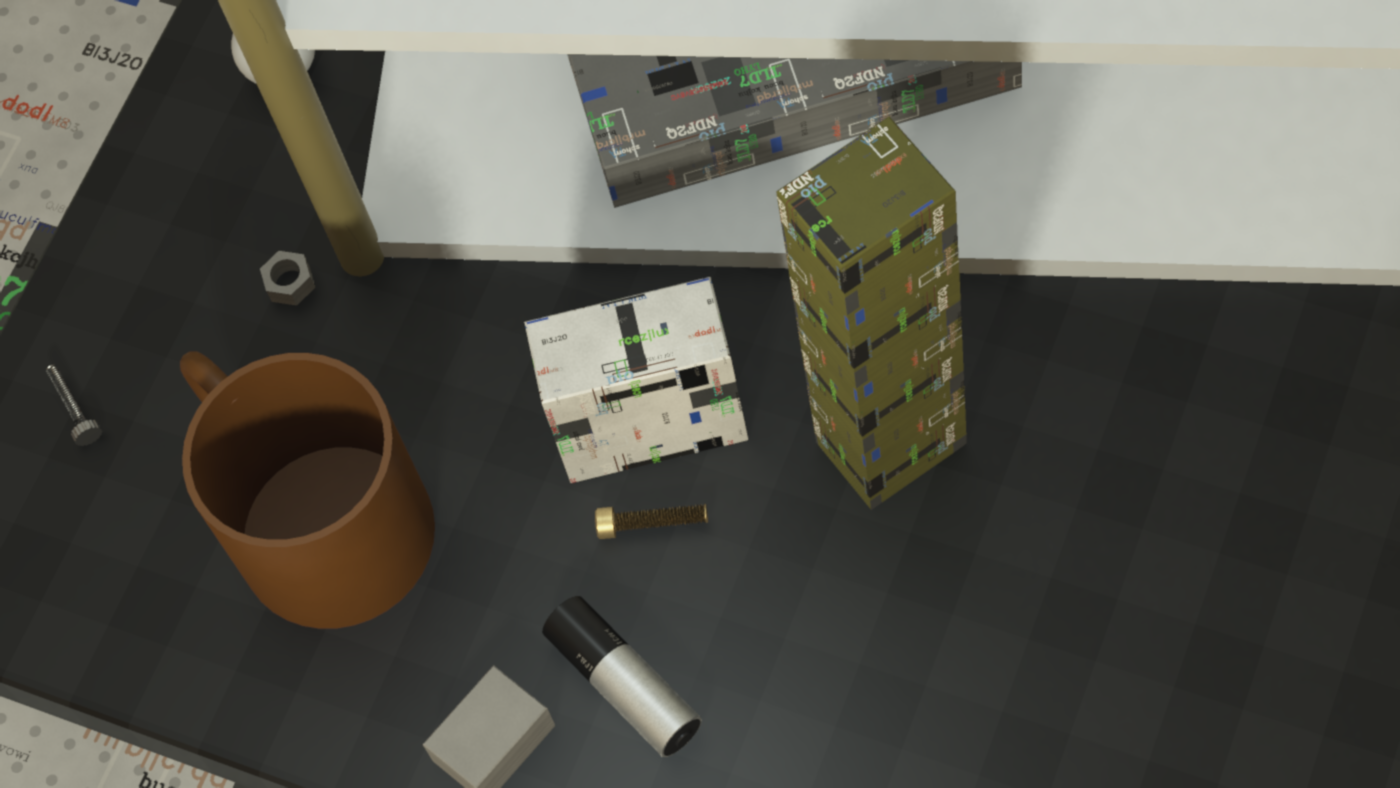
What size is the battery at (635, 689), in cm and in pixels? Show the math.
Physical size ≈ 7.3 cm
Edges: (556, 608), (686, 742)
Apparent size = √((686 − 556)² + (742 − 608)²) = 187 px
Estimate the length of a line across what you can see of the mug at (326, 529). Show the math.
Physical size ≈ 11.3 cm
Edges: (245, 366), (371, 618)
Apparent size = √((371 − 245)² + (618 − 366)²) = 282 px
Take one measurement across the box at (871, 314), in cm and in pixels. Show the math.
Physical size ≈ 6.0 cm
Edges: (798, 326), (960, 300)
Apparent size = √((960 − 798)² + (326 − 300)²) = 164 px
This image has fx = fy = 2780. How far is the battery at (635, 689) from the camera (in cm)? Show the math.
Distance from the camera = focal length × physical size / apparent size = 2780 × 7.3 / 187 = 108.5 cm
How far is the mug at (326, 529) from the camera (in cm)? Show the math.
Distance from the camera = focal length × physical size / apparent size = 2780 × 11.3 / 282 = 111.4 cm
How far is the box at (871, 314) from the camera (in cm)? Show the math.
Distance from the camera = focal length × physical size / apparent size = 2780 × 6.0 / 164 = 101.7 cm
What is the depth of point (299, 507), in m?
1.126
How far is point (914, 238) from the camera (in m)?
0.937
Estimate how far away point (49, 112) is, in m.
1.997
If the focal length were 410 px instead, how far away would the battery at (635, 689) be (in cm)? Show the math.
Distance from the camera = focal length × physical size / apparent size = 410 × 7.3 / 187 = 16.0 cm
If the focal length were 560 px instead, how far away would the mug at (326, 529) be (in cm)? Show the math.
Distance from the camera = focal length × physical size / apparent size = 560 × 11.3 / 282 = 22.4 cm
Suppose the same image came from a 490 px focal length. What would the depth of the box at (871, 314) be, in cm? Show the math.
Distance from the camera = focal length × physical size / apparent size = 490 × 6.0 / 164 = 17.9 cm
